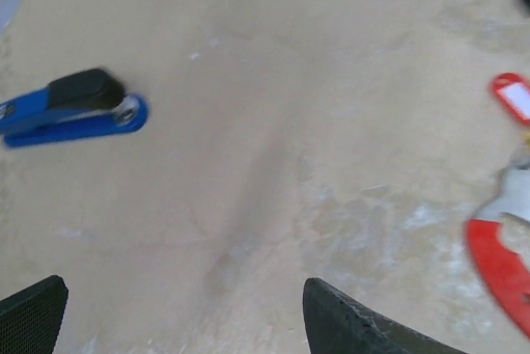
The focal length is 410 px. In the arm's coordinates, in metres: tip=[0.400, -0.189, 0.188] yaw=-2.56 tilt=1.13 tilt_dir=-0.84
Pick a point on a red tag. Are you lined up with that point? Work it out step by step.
Red tag: pixel (510, 88)
Where the gripper would land if lowered straight down: (259, 311)
Gap right in the picture: about 0.190 m
Gap up in the picture: about 0.153 m
Picture right, in the arm's axes = (cos(yaw), sin(yaw)) = (cos(-2.56), sin(-2.56)) = (-0.836, -0.549)
Picture up, in the arm's axes = (-sin(yaw), cos(yaw)) = (0.549, -0.836)
Move = gap right * picture right + gap up * picture up = 0.190 * (-0.836, -0.549) + 0.153 * (0.549, -0.836) = (-0.075, -0.232) m
Goal = tip + move = (0.400, -0.189) + (-0.075, -0.232) = (0.325, -0.421) m
Length of the move = sqrt((-0.075)^2 + (-0.232)^2) = 0.244 m
Lined up (within 0.02 m)? 0.244 >= 0.02, so no
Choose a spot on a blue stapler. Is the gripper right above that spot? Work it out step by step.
Blue stapler: pixel (87, 104)
Where the gripper would land if lowered straight down: (259, 311)
Gap right in the picture: about -0.124 m
Gap up in the picture: about 0.162 m
Picture right, in the arm's axes = (cos(yaw), sin(yaw)) = (cos(-2.56), sin(-2.56)) = (-0.836, -0.549)
Picture up, in the arm's axes = (-sin(yaw), cos(yaw)) = (0.549, -0.836)
Move = gap right * picture right + gap up * picture up = -0.124 * (-0.836, -0.549) + 0.162 * (0.549, -0.836) = (0.193, -0.067) m
Goal = tip + move = (0.400, -0.189) + (0.193, -0.067) = (0.593, -0.256) m
Length of the move = sqrt(0.193^2 + (-0.067)^2) = 0.204 m
Lined up (within 0.02 m)? 0.204 >= 0.02, so no
